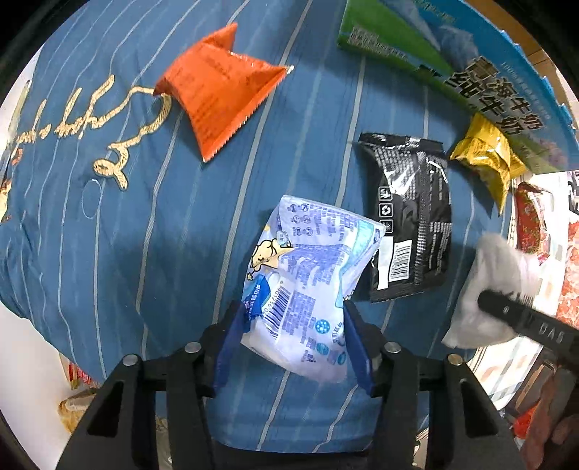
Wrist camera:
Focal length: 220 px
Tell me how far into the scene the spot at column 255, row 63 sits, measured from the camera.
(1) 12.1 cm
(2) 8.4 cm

(1)

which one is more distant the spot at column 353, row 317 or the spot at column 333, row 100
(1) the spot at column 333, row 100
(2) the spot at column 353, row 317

(1)

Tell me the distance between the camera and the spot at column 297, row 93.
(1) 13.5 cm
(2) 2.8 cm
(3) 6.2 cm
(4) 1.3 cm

(1)

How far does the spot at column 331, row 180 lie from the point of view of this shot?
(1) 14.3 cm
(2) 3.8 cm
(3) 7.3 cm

(1)

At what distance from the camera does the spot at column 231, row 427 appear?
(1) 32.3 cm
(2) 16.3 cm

(2)

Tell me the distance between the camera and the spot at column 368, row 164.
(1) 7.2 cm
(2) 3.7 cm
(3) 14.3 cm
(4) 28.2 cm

(3)

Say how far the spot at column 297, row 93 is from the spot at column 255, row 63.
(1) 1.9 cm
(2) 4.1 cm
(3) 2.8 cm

(2)

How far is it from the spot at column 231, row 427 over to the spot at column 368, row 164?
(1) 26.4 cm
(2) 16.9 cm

(1)

